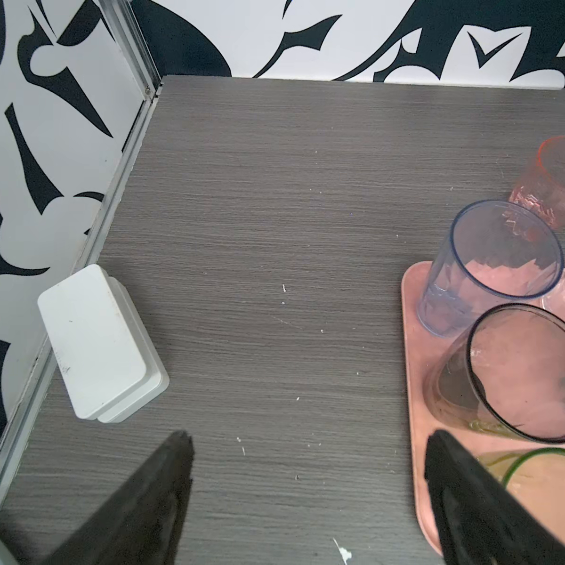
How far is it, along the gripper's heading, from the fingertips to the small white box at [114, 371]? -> 16 cm
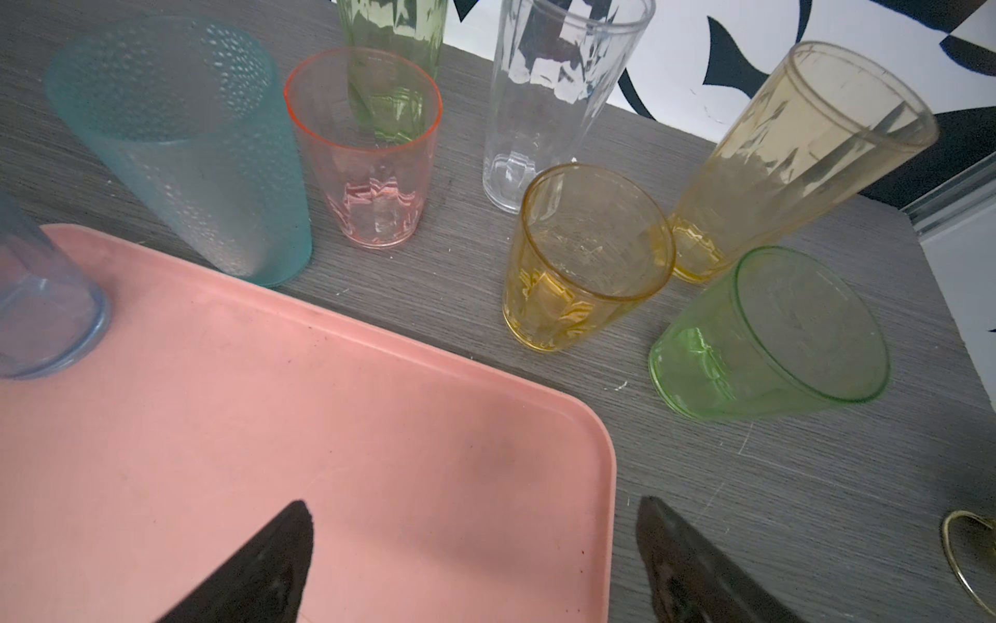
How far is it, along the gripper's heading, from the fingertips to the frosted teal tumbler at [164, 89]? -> 14 cm
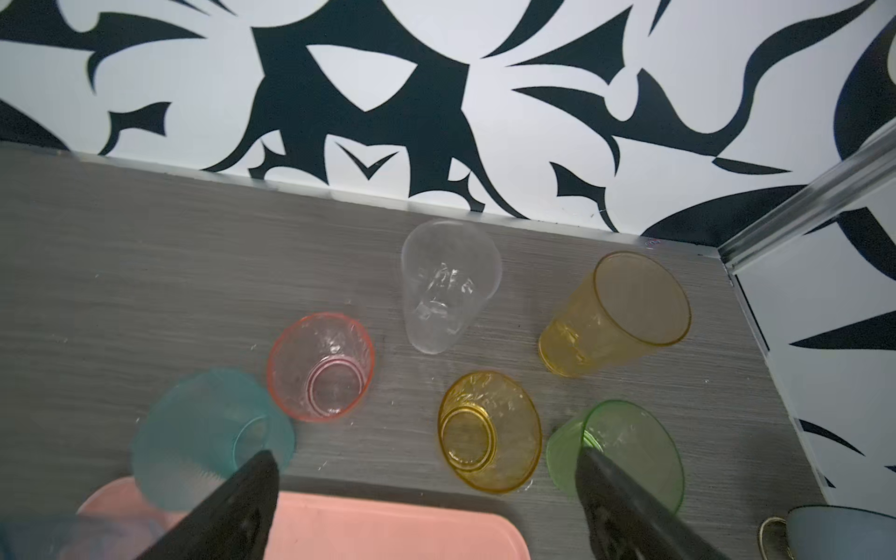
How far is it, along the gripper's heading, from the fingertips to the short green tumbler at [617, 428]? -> 13 cm
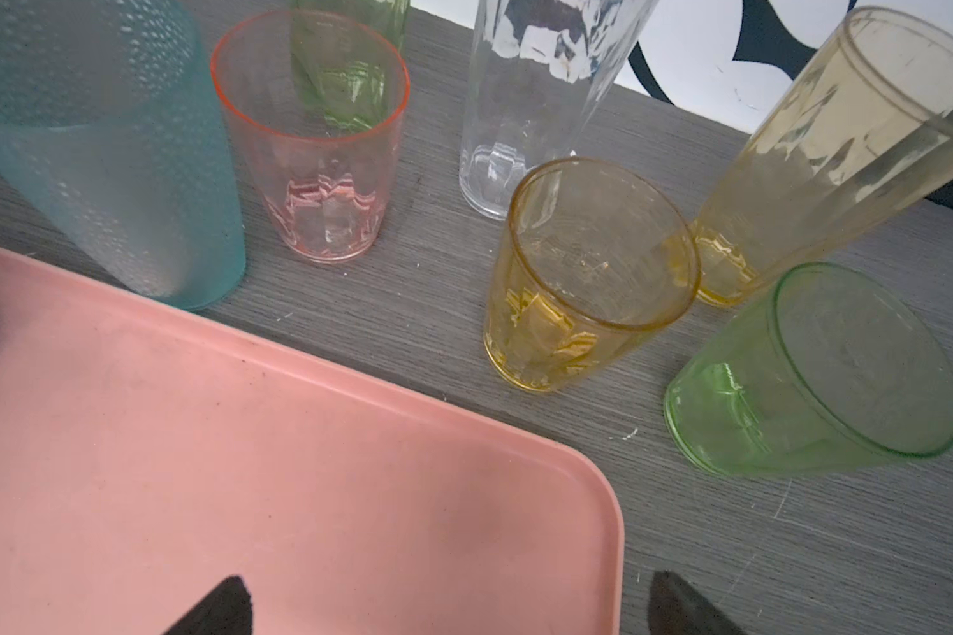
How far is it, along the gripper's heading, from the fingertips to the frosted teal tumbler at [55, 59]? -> 13 cm
